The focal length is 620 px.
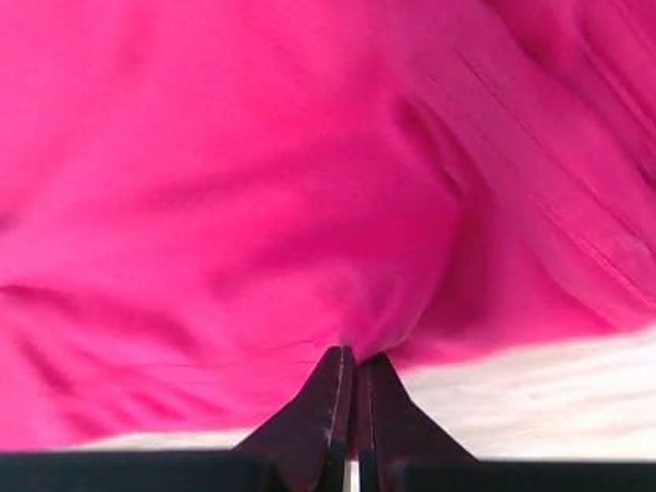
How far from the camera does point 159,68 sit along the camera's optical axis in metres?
0.17

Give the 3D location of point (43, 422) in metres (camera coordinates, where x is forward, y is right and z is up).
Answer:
(0.248, -0.114, -0.071)

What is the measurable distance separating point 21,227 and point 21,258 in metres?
0.01

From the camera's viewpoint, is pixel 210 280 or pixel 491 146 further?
pixel 210 280

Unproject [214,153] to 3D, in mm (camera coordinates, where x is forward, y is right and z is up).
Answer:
(173, -31, 25)

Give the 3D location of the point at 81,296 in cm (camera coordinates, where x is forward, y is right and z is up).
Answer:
(21.2, -8.3, -1.7)

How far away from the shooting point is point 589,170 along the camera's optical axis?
133 mm

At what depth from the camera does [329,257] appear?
17.2 cm

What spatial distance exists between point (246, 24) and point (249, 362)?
10.1 cm

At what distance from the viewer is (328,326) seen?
0.18 meters

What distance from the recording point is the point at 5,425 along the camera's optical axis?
0.856 ft

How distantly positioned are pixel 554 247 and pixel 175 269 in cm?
11.3

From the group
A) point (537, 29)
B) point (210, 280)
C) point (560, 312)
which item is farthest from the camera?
point (210, 280)

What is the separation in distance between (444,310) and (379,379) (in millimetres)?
56

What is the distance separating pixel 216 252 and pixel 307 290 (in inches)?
1.19

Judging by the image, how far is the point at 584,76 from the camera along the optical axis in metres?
0.13

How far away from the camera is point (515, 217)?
14.6 cm

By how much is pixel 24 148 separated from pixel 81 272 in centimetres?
4.2

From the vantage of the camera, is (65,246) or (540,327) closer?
(540,327)

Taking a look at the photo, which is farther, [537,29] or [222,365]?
[222,365]

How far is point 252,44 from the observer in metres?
0.16

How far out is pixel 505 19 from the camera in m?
0.13

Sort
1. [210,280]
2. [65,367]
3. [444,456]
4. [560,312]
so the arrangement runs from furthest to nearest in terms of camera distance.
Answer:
[65,367] > [210,280] > [560,312] > [444,456]
